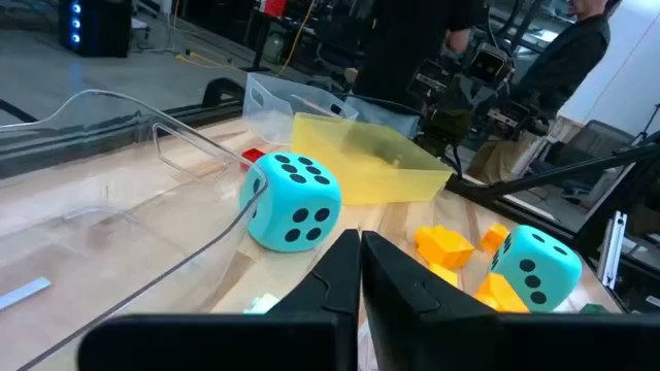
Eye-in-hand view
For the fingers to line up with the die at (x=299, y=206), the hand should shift 4.2 cm left.
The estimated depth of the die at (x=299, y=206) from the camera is 31.7 cm.
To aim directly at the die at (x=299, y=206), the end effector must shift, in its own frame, down.
